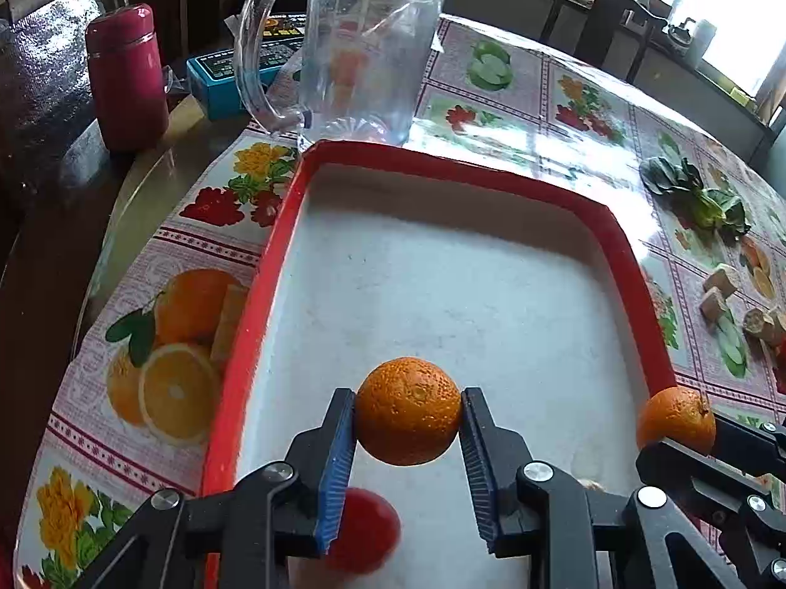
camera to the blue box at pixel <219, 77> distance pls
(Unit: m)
about 0.242 m
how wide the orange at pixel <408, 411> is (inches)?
about 1.2 in
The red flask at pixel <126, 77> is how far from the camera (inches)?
about 8.4 in
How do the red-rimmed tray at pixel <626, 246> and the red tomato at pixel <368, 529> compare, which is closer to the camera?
the red tomato
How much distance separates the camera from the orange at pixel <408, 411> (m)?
about 0.104 m
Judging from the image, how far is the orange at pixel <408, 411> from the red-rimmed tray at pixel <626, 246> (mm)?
about 194 mm
